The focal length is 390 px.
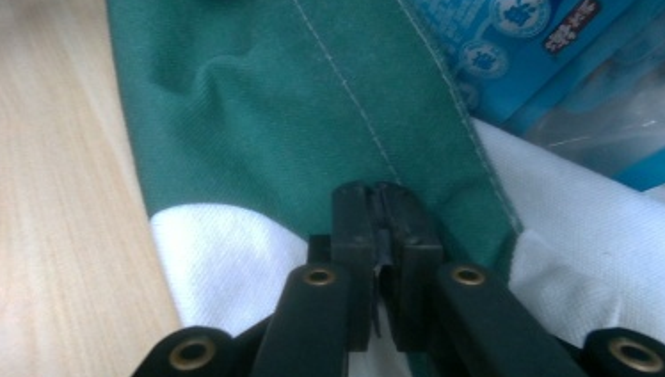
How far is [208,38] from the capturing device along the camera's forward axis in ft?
0.50

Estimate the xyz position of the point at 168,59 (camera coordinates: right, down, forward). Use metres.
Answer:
(-0.060, -0.047, 0.141)

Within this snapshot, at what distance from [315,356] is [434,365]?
0.03 m

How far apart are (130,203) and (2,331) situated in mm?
53

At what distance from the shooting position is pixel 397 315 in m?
0.08

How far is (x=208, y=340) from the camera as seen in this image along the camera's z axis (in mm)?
60

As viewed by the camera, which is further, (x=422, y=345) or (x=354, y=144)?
(x=354, y=144)

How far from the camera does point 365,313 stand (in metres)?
0.08

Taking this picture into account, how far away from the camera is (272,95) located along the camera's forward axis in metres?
0.13

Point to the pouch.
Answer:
[562,56]

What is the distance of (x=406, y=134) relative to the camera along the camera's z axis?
0.377 feet

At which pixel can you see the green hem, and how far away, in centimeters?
(251,109), 12.9 centimeters

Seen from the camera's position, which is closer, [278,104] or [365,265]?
[365,265]

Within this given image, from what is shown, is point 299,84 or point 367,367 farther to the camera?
point 299,84

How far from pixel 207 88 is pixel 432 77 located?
0.08 meters

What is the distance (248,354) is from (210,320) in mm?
37

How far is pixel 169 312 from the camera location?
5.00 inches

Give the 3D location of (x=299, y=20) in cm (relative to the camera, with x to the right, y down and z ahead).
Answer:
(-1.2, -6.3, 14.4)

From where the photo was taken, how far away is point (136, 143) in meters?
0.13
